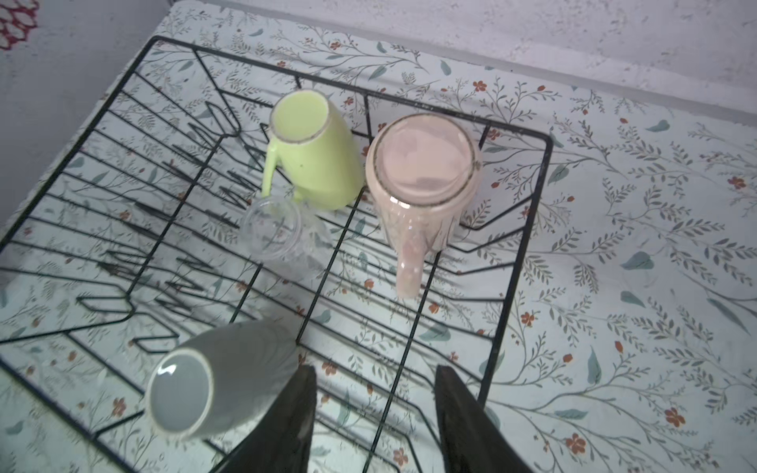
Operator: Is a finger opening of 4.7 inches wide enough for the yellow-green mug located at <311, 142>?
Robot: yep
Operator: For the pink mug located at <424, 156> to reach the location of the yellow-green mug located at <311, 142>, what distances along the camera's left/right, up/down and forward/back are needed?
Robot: left: 3.6 inches, up: 0.8 inches, forward: 1.4 inches
